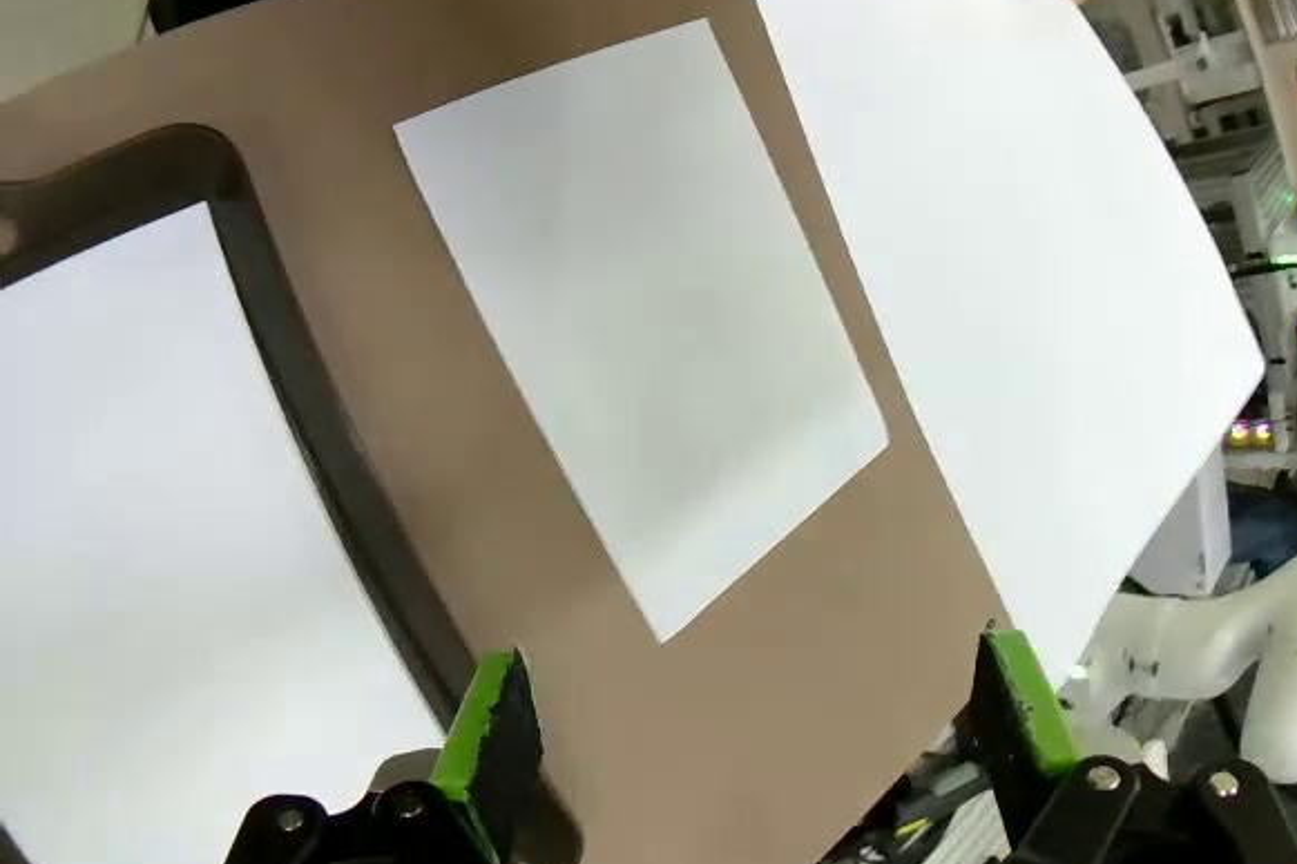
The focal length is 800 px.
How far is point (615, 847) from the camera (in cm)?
40.7
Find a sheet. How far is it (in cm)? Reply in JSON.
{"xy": [603, 190], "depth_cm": 40.9}
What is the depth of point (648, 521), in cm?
42.3
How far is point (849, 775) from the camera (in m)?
0.521
